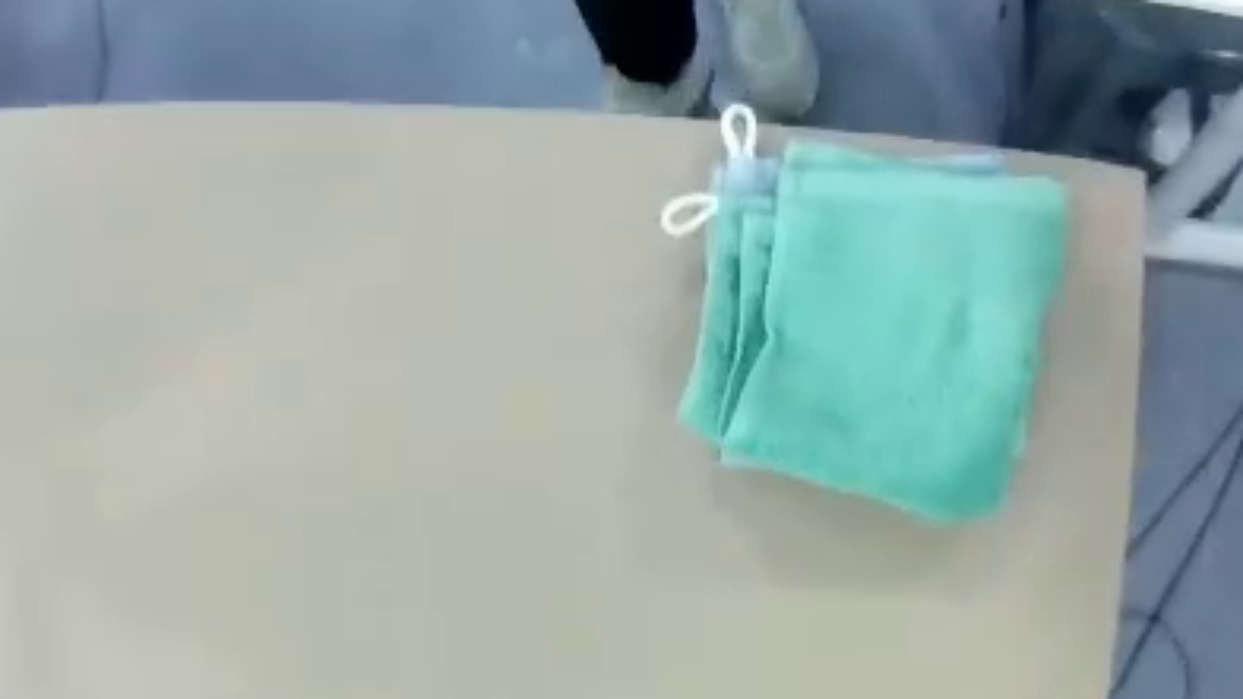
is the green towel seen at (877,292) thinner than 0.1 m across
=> no
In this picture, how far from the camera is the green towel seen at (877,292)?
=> 59.6 cm
